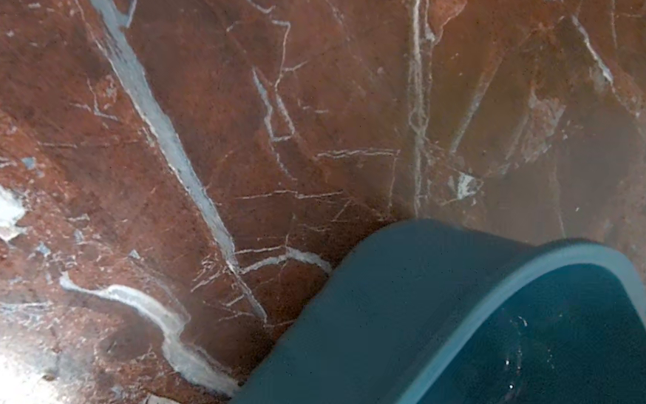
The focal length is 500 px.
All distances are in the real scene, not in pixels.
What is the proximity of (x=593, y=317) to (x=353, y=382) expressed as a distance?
0.105 meters

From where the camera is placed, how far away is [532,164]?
243 millimetres

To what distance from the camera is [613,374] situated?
224mm

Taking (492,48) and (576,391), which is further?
(576,391)

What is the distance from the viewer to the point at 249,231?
169 mm

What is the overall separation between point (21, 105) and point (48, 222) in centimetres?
3.1

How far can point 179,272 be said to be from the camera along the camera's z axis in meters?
0.157

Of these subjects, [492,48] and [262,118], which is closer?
[262,118]

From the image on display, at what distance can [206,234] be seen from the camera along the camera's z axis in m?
0.159

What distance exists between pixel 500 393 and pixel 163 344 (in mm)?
178

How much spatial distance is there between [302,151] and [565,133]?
5.20 inches

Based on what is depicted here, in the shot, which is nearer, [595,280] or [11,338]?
[11,338]

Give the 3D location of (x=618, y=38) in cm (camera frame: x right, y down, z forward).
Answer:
(11.7, -6.2, 25.1)

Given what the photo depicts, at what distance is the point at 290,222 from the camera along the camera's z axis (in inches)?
6.99

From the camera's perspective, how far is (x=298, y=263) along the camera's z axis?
0.184 meters

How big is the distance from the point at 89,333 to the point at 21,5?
9.0 cm

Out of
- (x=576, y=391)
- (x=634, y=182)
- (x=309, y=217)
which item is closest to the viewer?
(x=309, y=217)

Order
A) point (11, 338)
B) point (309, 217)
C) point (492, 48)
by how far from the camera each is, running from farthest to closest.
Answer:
1. point (492, 48)
2. point (309, 217)
3. point (11, 338)

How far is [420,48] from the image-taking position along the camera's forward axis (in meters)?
0.191

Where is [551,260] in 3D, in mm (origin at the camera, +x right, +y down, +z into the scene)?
(56, 15, 146)

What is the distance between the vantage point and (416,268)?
0.161 meters

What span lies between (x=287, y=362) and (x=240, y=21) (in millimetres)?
102

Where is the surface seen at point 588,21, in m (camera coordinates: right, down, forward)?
(0.100, -0.065, 0.237)
